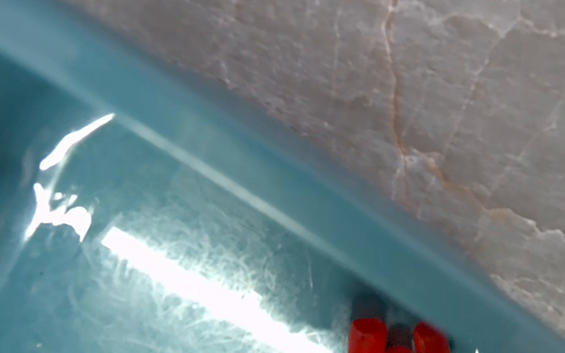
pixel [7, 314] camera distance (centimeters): 12.5
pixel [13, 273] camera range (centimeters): 12.2
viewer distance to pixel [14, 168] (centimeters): 11.4
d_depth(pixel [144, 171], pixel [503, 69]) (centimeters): 2.3
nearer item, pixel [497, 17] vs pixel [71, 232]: pixel [497, 17]
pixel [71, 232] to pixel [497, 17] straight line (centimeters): 12.2
